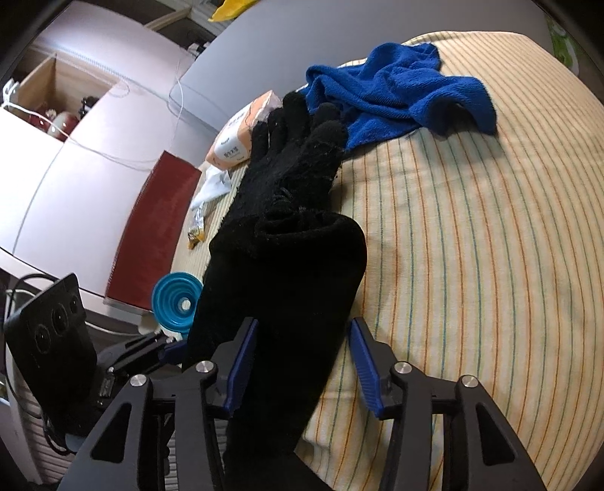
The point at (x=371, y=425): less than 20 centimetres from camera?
yes
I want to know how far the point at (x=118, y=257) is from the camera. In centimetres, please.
28.4 centimetres
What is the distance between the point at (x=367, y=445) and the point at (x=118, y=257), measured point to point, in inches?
15.4 inches
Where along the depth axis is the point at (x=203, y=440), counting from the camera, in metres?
0.044 metres
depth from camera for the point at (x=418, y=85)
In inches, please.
4.7 inches
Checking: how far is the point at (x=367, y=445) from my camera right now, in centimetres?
9.3 centimetres
